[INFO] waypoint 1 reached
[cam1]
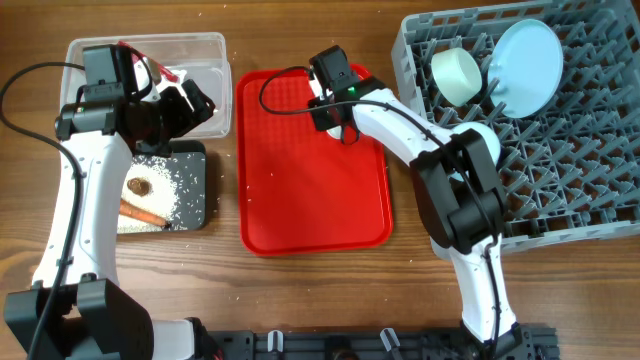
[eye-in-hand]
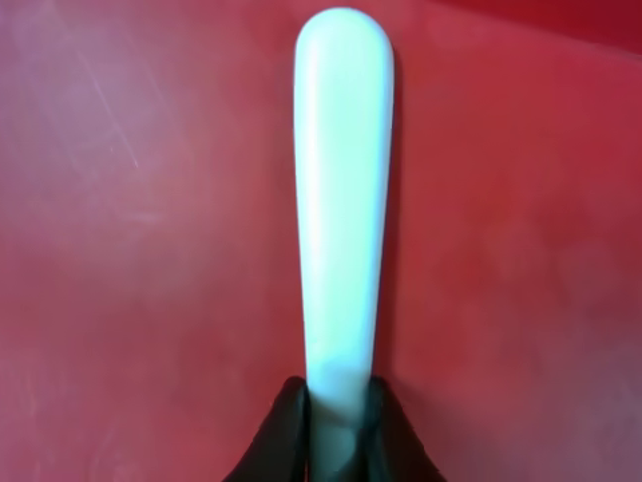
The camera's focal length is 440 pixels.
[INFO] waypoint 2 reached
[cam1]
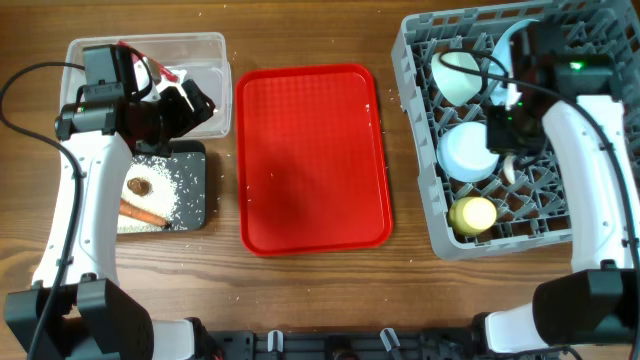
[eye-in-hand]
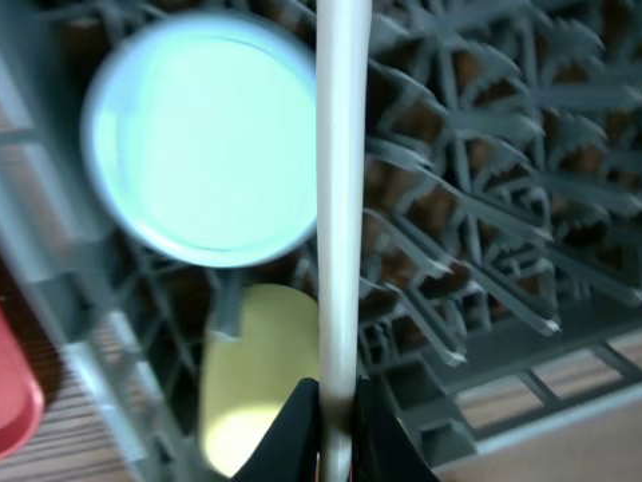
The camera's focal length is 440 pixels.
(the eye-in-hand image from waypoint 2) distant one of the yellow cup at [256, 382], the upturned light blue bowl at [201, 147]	The yellow cup
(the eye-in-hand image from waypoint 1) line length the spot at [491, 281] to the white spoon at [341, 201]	39 millimetres
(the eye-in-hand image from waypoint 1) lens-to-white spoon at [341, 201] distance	88 millimetres
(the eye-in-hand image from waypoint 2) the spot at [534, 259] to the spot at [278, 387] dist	207 millimetres
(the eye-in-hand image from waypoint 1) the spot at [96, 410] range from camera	104 millimetres
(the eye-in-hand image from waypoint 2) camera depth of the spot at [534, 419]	239 millimetres
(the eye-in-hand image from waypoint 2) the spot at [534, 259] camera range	301 millimetres
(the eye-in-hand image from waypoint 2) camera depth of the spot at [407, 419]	259 millimetres
